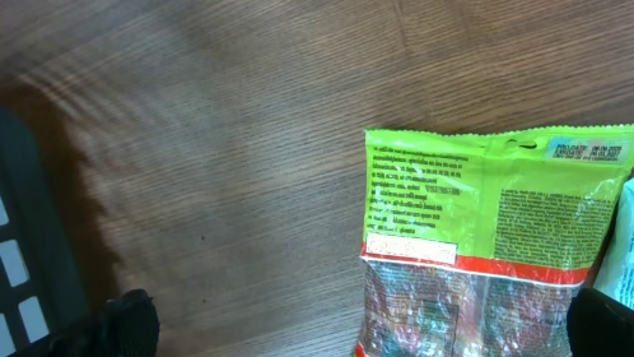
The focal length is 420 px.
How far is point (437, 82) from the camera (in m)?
0.244
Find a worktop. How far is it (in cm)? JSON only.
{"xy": [211, 87], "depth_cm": 26.4}
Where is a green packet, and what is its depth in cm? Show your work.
Pixel: (492, 253)
Edges: (361, 246), (594, 262)
Size in pixels = √((594 - 361)² + (262 - 246)²) = 234 px
Actual size ≈ 12.4 cm
Distance = focal length · actual size / size in pixels = 420 · 12.4 / 234 = 22.3 cm
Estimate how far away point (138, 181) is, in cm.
27.9
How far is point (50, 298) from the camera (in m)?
0.263
